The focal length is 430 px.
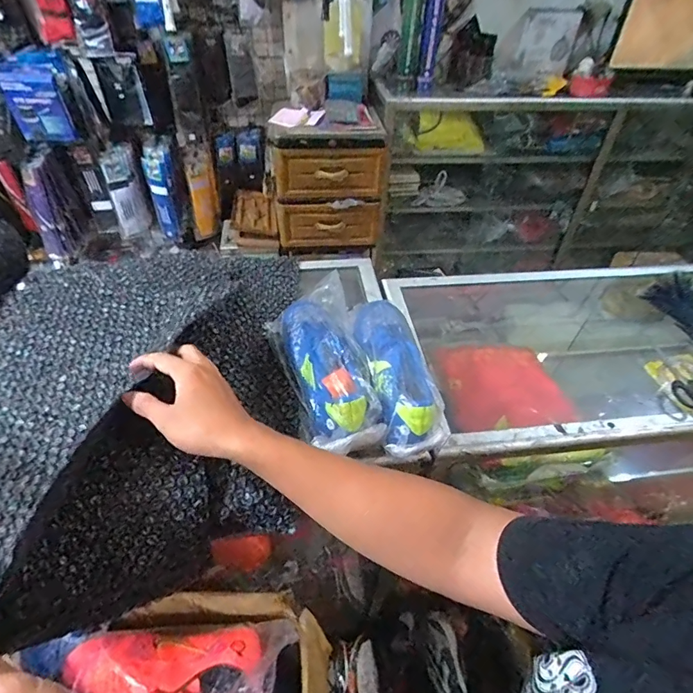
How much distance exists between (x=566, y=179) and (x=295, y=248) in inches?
60.34

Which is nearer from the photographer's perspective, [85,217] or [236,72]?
[236,72]

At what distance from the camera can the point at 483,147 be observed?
1.828 m

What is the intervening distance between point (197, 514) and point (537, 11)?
7.969ft

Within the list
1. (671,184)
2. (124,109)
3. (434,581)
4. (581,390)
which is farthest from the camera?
(671,184)

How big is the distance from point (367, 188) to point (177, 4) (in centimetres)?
91.1

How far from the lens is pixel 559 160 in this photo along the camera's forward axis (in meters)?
2.179

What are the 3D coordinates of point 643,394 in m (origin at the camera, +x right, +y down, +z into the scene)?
(0.734, 0.118, 1.073)

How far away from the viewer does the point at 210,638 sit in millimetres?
616

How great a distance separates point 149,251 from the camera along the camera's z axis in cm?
220.5

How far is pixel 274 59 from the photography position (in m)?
1.797

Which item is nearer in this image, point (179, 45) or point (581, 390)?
point (581, 390)

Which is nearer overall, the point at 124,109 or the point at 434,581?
the point at 434,581

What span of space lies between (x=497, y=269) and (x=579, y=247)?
48.1 centimetres

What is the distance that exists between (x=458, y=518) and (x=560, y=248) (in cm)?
254.3

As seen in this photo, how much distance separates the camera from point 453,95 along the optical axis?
1.815 meters

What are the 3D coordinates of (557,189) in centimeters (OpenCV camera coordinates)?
(115.1, -85.7, 236.8)

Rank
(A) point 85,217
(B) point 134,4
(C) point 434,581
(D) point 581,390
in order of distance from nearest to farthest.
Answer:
(C) point 434,581
(D) point 581,390
(B) point 134,4
(A) point 85,217

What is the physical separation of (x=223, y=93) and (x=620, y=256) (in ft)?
7.104

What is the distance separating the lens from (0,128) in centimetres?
160.4

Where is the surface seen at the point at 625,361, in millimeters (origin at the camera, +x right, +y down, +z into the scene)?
(670, 36, 1039)

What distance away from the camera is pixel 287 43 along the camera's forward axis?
5.750 feet

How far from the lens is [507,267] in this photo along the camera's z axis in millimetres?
2619
